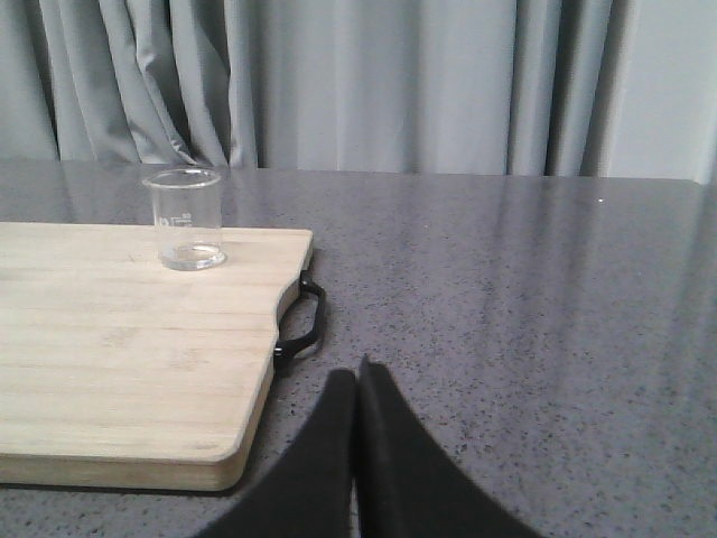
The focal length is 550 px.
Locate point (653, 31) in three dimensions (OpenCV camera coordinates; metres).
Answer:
(0.353, -0.272, 0.671)

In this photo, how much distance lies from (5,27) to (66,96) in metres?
0.112

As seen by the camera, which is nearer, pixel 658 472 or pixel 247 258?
pixel 658 472

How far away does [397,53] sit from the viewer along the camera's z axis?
711mm

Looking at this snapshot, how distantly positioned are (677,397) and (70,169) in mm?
734

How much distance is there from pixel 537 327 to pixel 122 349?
0.241m

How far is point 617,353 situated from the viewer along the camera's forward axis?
32.0 centimetres

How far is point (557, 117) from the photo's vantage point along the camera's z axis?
2.424 ft

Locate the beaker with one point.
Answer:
(187, 218)

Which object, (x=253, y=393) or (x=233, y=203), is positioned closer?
(x=253, y=393)

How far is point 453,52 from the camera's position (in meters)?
0.709

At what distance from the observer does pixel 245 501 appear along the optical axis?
0.224 ft

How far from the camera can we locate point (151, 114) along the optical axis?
74.9 cm

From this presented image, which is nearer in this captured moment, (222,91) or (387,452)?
(387,452)

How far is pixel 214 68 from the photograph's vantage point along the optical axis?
2.386ft

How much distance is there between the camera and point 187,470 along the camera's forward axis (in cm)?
21.1

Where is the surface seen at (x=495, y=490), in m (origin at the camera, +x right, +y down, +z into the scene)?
(0.053, 0.093, 0.221)

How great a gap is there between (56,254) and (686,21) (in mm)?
721
